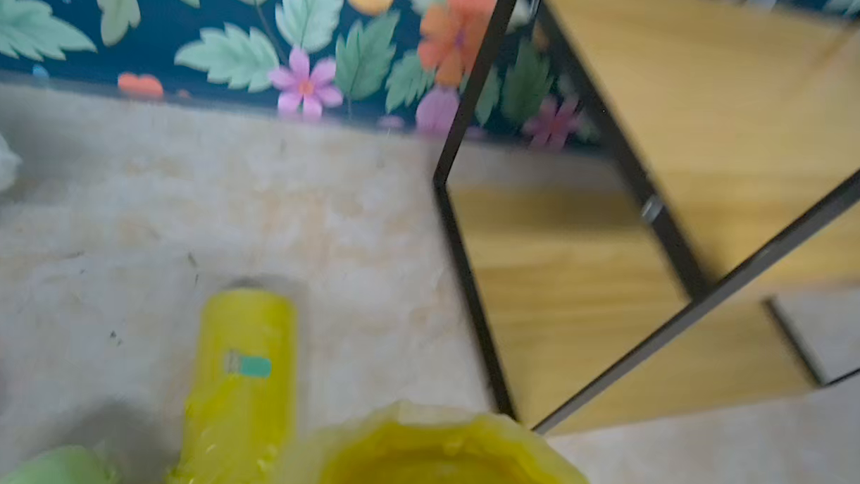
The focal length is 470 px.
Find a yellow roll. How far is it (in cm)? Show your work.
Pixel: (241, 401)
Opposite edges: (184, 438), (278, 455)
Apparent span = sqrt((278 - 184)**2 + (455 - 438)**2) = 96 px
Physical span ~ 4.3 cm
Distance from the camera = focal length * physical span / apparent span = 470 * 4.3 / 96 = 21.1 cm
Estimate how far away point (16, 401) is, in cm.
24.1
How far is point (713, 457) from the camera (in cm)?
34.8
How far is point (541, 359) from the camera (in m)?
0.335
